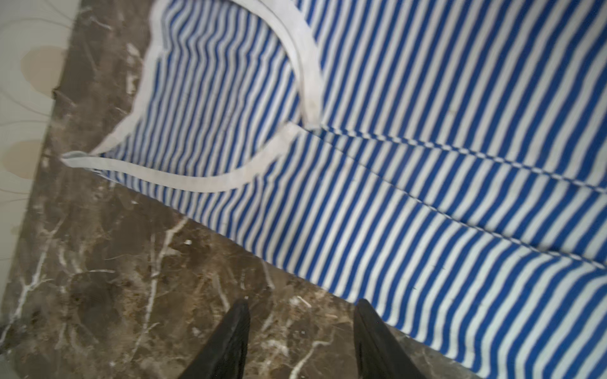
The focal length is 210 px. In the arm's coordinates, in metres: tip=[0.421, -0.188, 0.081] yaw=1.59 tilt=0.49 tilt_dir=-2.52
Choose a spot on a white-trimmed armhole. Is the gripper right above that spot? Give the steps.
White-trimmed armhole: at (281, 17)
Going straight down, the gripper lands at: (327, 253)
Error right in the image ≈ -0.032 m
Error up in the image ≈ 0.161 m
Image right, in the arm's axes = (cos(yaw), sin(yaw)) = (cos(1.59), sin(1.59)) = (-0.019, 1.000)
Image up, in the arm's axes = (-sin(yaw), cos(yaw)) = (-1.000, -0.019)
Move = error right × image right + error up × image up = -0.032 × (-0.019, 1.000) + 0.161 × (-1.000, -0.019) = (-0.160, -0.035) m
Goal = tip + move = (0.421, -0.188) + (-0.160, -0.035) = (0.261, -0.223) m
Length of the move = √((-0.160)² + (-0.035)²) = 0.164 m
Lined up (within 0.02 m)? 0.164 ≥ 0.02, so no
